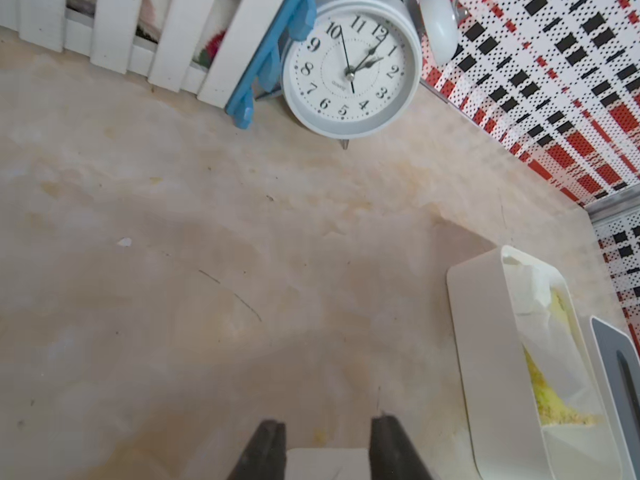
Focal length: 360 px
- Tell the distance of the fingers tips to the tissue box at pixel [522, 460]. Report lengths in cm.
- 24.5 cm.
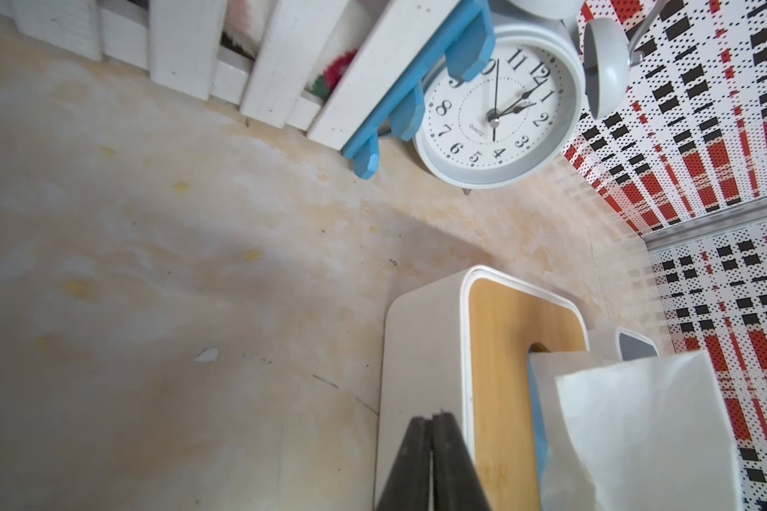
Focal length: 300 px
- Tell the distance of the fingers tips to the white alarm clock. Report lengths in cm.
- 17.3 cm.
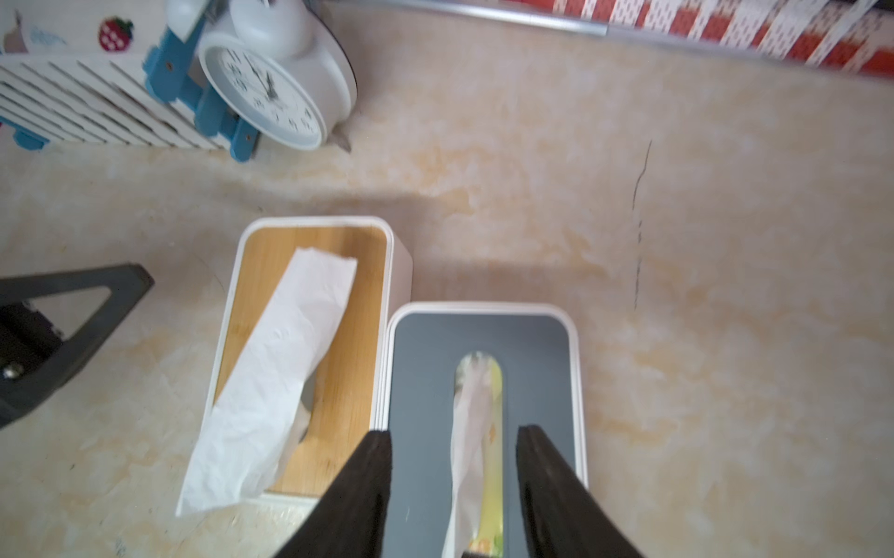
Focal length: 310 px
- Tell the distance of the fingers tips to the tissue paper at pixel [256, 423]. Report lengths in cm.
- 11.9 cm.
